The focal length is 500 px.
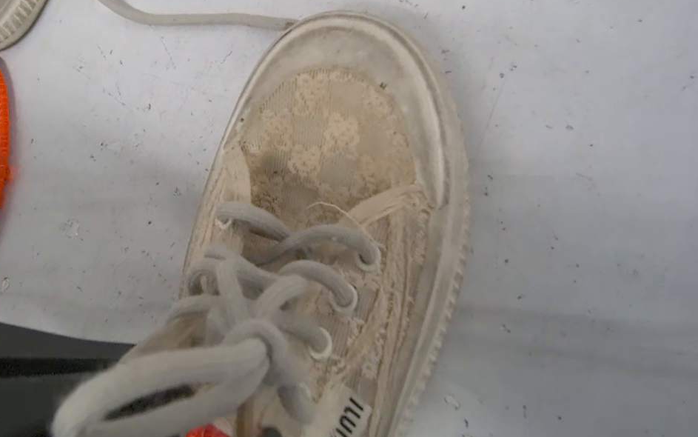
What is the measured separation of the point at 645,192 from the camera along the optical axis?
214 mm

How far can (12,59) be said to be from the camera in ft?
0.889

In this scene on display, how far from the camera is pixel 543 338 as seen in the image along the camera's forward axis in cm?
20.8

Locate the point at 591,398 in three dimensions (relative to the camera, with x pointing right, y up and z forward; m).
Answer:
(0.078, -0.056, 0.203)

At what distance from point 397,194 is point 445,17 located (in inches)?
3.94

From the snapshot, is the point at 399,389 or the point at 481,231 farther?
the point at 481,231

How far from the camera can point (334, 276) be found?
16.7 centimetres

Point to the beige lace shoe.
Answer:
(335,145)

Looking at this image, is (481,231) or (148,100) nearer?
(481,231)

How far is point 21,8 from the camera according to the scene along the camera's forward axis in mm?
259

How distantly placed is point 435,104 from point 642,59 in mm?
93

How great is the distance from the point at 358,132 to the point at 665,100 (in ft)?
0.380

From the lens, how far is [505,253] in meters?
0.215

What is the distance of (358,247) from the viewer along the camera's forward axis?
6.92 inches

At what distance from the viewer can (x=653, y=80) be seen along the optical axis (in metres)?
0.222

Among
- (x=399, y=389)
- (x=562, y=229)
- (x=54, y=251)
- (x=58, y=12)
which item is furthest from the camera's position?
(x=58, y=12)

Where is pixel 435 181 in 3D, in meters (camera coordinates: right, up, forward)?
(0.026, 0.013, 0.180)

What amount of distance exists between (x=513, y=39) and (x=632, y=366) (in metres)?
0.123
